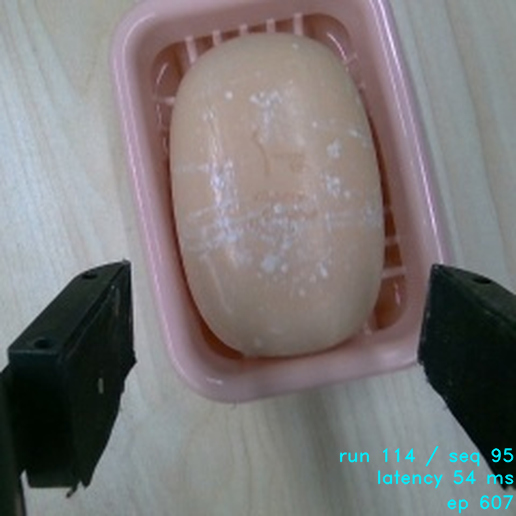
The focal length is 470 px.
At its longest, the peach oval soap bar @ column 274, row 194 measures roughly 9.0 centimeters.
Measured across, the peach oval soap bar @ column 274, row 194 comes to 5.7 centimeters.
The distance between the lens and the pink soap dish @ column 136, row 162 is 13.5 centimeters.
